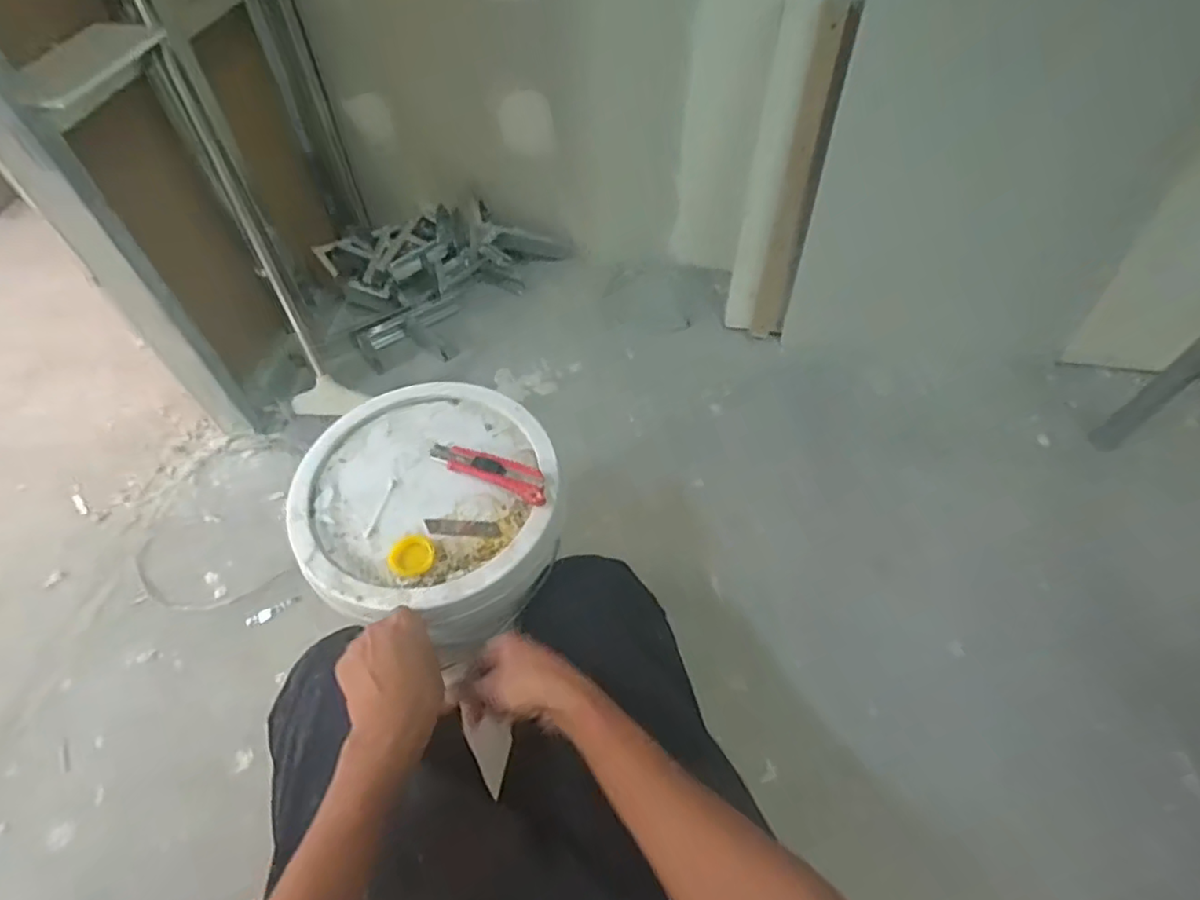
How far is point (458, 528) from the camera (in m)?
0.63
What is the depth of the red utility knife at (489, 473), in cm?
66.9
